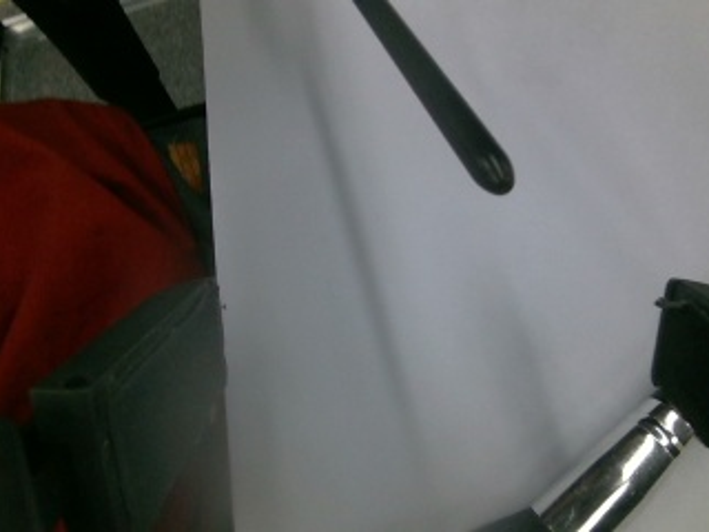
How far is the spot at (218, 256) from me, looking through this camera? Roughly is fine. The camera is 8 in from the spot at (218, 256).
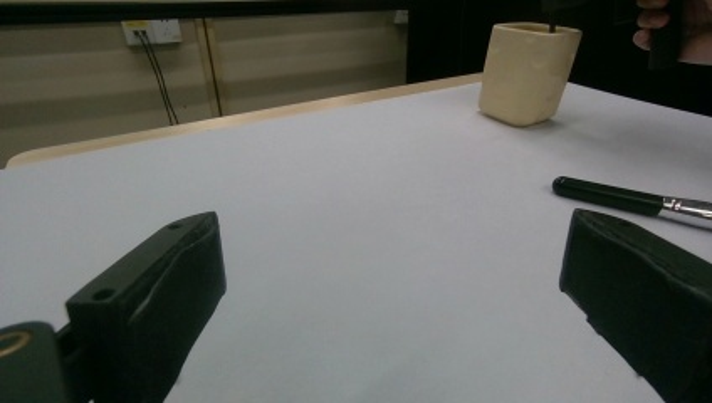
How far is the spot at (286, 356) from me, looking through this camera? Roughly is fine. The camera is 7 in from the spot at (286, 356).
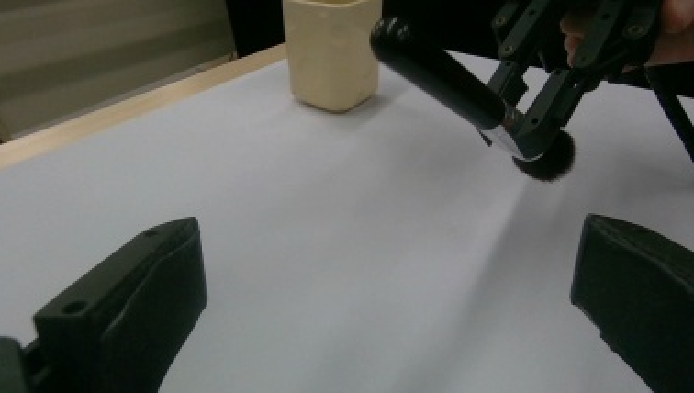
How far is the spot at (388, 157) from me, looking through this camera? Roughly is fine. The camera is 14 in from the spot at (388, 157).
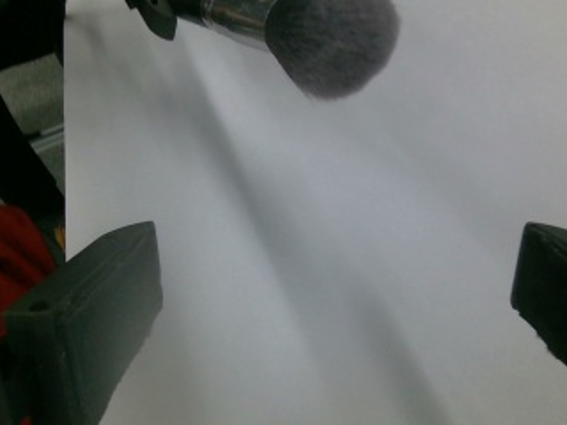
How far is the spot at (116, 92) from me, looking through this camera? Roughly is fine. The camera is 11 in from the spot at (116, 92).
